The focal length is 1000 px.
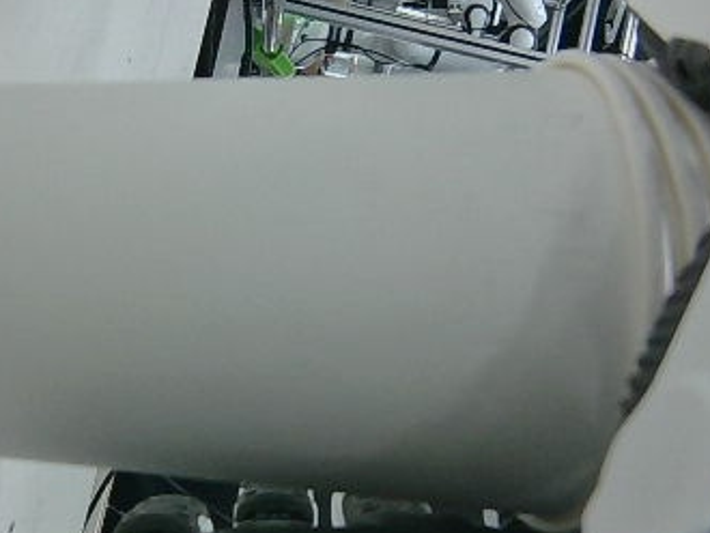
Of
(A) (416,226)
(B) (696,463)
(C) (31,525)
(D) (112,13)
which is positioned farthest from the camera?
(C) (31,525)

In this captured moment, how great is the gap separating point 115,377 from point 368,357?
3.7 centimetres

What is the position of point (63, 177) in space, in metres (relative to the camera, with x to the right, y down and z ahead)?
(-0.042, -0.013, 0.141)

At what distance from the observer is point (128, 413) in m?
0.148

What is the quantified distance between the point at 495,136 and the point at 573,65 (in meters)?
0.019

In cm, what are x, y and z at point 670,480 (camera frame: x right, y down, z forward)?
(2.9, 2.0, 9.3)

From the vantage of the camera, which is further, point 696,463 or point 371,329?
point 371,329

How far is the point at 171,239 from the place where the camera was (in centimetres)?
13.9

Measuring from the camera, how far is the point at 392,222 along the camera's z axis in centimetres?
13.8

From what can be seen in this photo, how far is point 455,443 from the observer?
0.473 ft

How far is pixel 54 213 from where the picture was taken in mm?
140

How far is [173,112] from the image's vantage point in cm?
14.8

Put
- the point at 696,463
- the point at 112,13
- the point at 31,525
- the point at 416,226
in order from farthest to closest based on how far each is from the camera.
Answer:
the point at 31,525 → the point at 112,13 → the point at 416,226 → the point at 696,463

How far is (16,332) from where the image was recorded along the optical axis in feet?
0.465

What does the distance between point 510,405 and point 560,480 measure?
15 millimetres

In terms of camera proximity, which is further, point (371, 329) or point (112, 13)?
point (112, 13)

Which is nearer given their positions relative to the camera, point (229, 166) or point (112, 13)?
point (229, 166)

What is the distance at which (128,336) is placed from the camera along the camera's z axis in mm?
141

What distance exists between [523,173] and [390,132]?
0.065ft

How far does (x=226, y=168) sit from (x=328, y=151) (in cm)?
1.5

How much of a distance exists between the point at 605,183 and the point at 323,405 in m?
0.050

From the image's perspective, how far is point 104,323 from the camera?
0.140m

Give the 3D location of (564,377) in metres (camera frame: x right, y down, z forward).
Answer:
(0.029, 0.015, 0.139)
